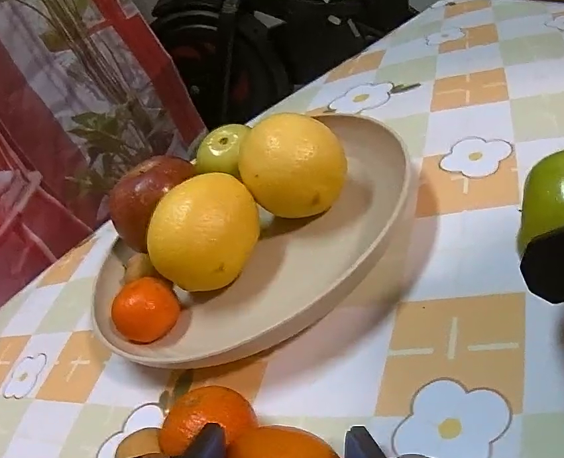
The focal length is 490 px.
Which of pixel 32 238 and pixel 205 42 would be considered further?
pixel 205 42

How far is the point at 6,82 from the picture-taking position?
846 millimetres

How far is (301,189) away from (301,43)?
3.480ft

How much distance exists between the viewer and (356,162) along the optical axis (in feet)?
1.07

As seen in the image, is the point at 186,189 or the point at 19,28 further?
the point at 19,28

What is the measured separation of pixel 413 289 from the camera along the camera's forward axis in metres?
0.24

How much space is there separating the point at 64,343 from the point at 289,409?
202mm

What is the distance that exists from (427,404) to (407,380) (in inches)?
0.62

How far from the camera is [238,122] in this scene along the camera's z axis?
1.43 meters

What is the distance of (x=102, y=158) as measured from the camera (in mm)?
1055

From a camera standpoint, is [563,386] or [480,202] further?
[480,202]

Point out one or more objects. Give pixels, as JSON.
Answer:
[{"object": "plate", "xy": [339, 283]}]

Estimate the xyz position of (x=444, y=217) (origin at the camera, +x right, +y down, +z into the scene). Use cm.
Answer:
(9.0, -0.9, 26.7)

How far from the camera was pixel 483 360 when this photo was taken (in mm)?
190

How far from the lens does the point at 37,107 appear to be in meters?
0.91

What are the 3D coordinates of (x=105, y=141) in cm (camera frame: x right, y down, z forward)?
(-39.4, -20.9, 106.6)

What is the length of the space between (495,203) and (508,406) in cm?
12.5

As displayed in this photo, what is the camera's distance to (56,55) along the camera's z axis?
0.95 meters
